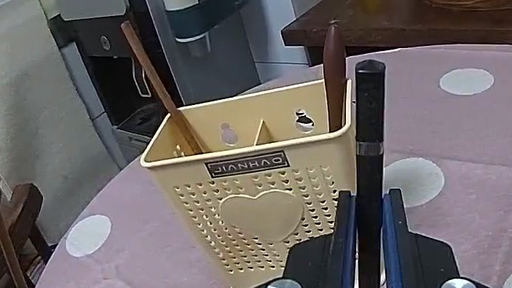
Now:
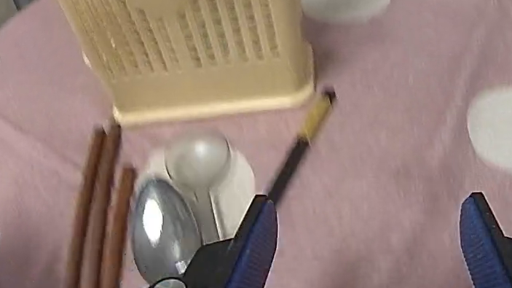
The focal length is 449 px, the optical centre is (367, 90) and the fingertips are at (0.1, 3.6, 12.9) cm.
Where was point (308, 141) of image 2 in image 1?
out of view
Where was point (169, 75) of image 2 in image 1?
[275, 272]
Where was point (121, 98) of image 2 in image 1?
[236, 283]
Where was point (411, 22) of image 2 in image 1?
[459, 205]
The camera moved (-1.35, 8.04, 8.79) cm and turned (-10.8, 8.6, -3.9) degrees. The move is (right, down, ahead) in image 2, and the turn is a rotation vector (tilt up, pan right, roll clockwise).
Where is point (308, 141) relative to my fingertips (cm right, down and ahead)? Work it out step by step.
Match in image 1: out of view, so can't triangulate
Depth by eye ≈ 23.6 cm
Right of the camera = (x - centre x) × depth / focal length = (308 - 367) × 23.6 / 449 = -3.1 cm
Down from the camera = (y - centre y) × depth / focal length = (141 - 90) × 23.6 / 449 = 2.7 cm
From the fingertips = (right, down, depth) - fingertips = (-3.1, 2.7, 23.6) - (0.1, 3.6, 12.9) = (-3.2, -0.9, 10.7) cm
Between the fingers? no
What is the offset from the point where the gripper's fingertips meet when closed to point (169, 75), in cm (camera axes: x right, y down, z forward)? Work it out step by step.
Match in image 1: (275, 272)
Lens distortion: too large to triangulate
Depth by eye ≈ 23.9 cm
Right of the camera ≈ -11.4 cm
Down from the camera ≈ -0.8 cm
From the fingertips = (right, down, depth) - fingertips = (-11.4, -0.8, 23.9) - (0.1, 3.6, 12.9) = (-11.5, -4.4, 11.0) cm
Between the fingers? no
